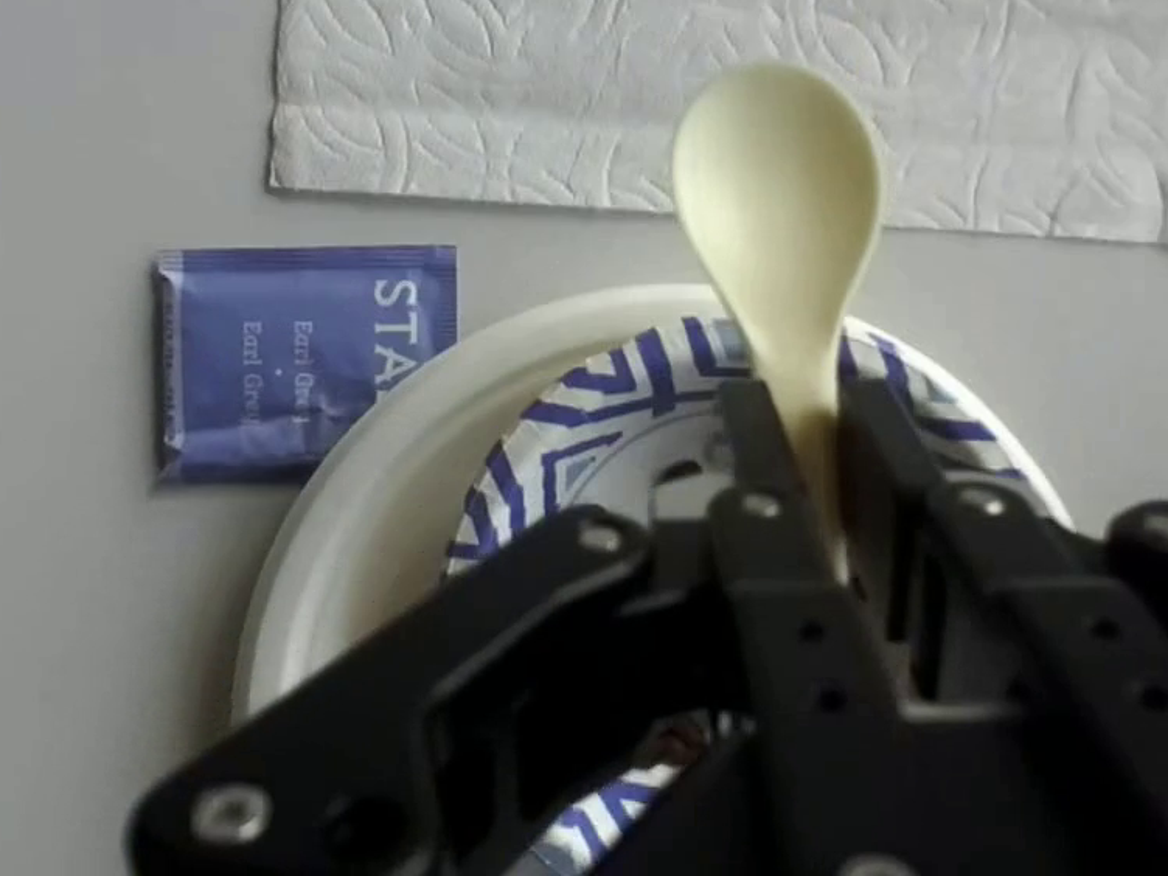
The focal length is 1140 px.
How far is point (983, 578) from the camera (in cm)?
11.0
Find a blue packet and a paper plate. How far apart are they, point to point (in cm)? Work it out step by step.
Blue packet: at (305, 326), depth: about 29.5 cm
Paper plate: at (622, 420), depth: about 28.4 cm
Difference in the image plane: about 8.5 cm
Depth difference = 29.5 - 28.4 = 1.1 cm
Total distance = sqrt(difference in the image plane^2 + depth difference^2) = sqrt(8.5^2 + 1.1^2) = 8.6 cm
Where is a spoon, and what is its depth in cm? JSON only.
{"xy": [774, 148], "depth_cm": 18.9}
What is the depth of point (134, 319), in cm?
29.7
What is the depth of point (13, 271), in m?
0.295
